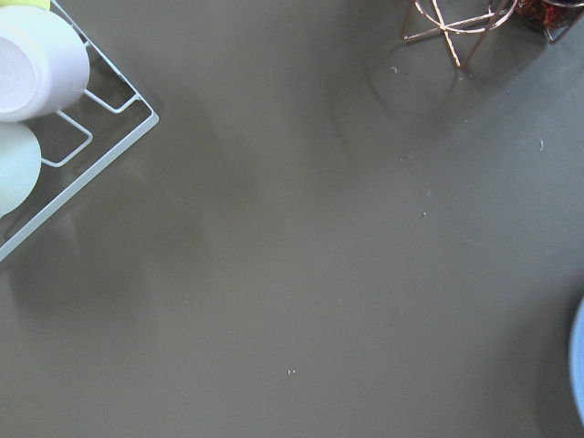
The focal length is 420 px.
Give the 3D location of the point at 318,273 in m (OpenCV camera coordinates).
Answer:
(0.022, 0.045, 0.370)

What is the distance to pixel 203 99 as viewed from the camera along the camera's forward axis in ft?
1.340

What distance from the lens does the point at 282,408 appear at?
35.0cm

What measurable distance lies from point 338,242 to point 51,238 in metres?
0.264

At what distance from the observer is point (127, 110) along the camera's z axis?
0.410m

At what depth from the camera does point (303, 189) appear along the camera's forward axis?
0.385 meters

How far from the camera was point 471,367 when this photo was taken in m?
0.347

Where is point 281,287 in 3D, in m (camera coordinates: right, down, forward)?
(-0.010, 0.058, 0.369)

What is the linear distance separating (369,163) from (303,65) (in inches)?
4.59

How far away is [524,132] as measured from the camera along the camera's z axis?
0.382 meters

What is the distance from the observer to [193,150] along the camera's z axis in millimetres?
400

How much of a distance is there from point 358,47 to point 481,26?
118mm

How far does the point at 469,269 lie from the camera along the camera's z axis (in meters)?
0.362

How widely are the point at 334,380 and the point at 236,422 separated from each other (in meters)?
0.088

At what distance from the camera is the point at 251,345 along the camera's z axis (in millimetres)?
362

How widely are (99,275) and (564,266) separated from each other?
0.405 m

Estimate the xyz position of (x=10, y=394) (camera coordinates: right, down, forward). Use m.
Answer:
(-0.246, 0.151, 0.367)

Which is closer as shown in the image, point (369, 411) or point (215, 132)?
point (369, 411)

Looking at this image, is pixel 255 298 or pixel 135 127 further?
pixel 135 127

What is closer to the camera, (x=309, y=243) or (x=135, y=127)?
(x=309, y=243)

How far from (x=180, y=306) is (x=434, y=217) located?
0.236 meters
